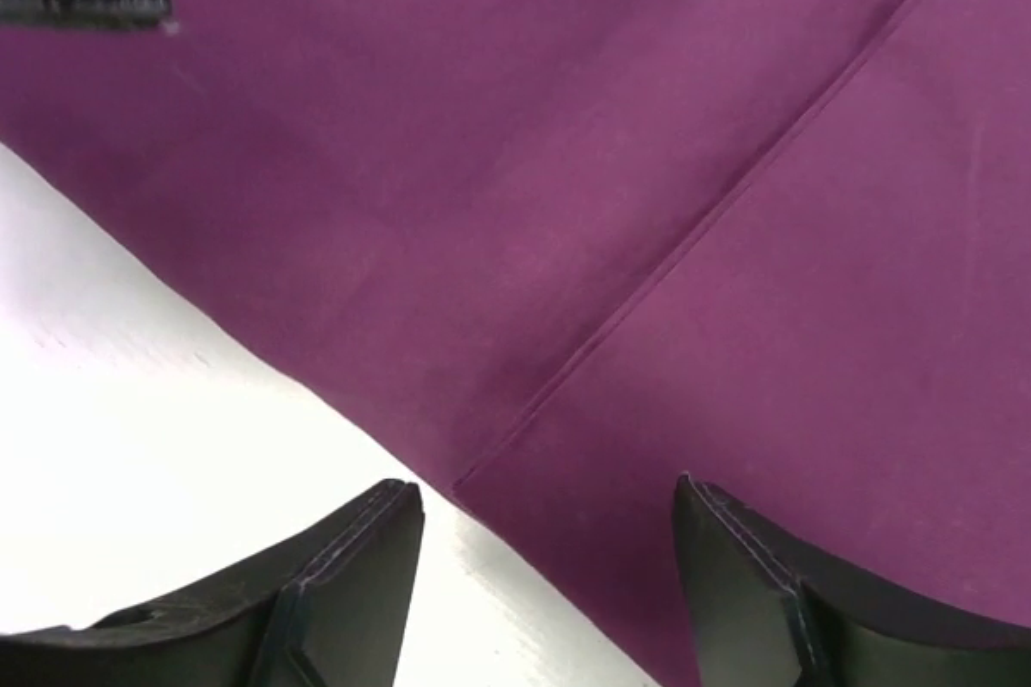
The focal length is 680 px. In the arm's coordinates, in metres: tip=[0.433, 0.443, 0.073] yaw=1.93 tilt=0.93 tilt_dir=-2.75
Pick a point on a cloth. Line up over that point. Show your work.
Cloth: at (775, 300)
Spot straight below the gripper: (539, 479)
Gap right in the image ≈ 0.059 m
Gap up in the image ≈ 0.045 m
Image right, in the arm's axes = (cos(yaw), sin(yaw)) = (cos(1.93), sin(1.93)) = (-0.352, 0.936)
Image up, in the arm's axes = (-sin(yaw), cos(yaw)) = (-0.936, -0.352)
Move = gap right × image right + gap up × image up = 0.059 × (-0.352, 0.936) + 0.045 × (-0.936, -0.352) = (-0.063, 0.039) m
New position = tip + move = (0.433, 0.443) + (-0.063, 0.039) = (0.370, 0.482) m
Distance to move = √((-0.063)² + 0.039²) = 0.074 m
Lined up to begin with (within 0.02 m)? 0.074 ≥ 0.02, so no
